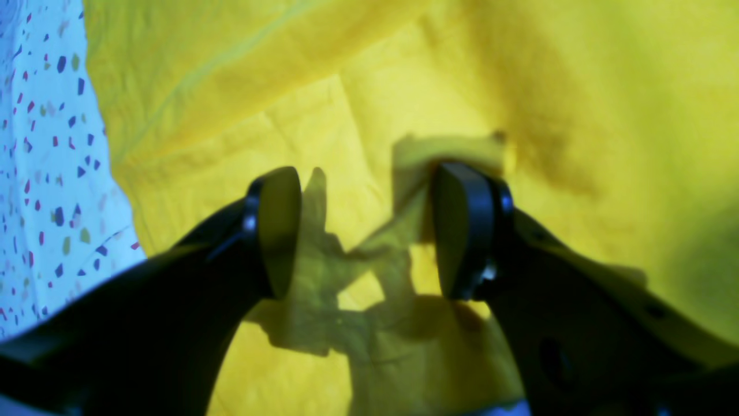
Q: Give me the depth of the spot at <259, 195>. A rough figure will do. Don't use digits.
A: eight centimetres
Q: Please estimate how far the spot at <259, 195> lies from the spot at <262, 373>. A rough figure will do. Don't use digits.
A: nine centimetres
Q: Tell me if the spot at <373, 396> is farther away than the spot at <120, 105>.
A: no
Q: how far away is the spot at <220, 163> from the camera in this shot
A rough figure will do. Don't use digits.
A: thirteen centimetres
